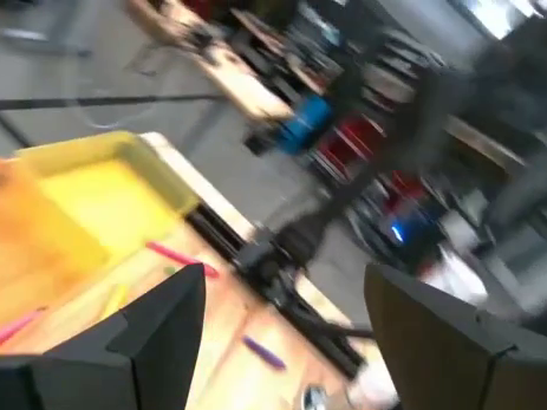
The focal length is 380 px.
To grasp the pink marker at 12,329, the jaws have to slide left.
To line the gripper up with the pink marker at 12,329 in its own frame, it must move 193 mm down.
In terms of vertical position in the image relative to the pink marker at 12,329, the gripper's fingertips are further up.
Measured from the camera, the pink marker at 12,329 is 399 mm away.
